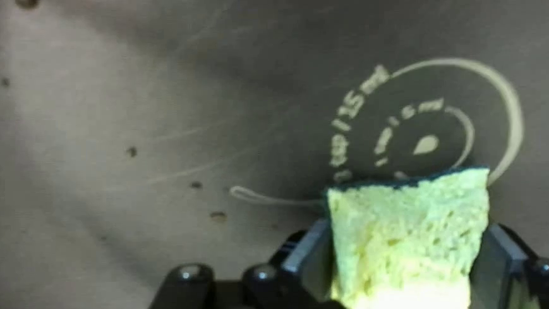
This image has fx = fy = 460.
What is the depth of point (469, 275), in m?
0.151
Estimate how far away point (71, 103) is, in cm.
12.8
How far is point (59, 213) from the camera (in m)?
0.152
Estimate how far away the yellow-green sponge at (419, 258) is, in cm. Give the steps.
Physical span ≈ 4.6 cm
Opposite edges: (335, 262), (476, 256)
Span in pixels = sqrt((476 - 335)^2 + (262 - 256)^2) = 141 px
Depth = focal length * physical span / span in pixels = 460 * 4.6 / 141 = 15.0 cm
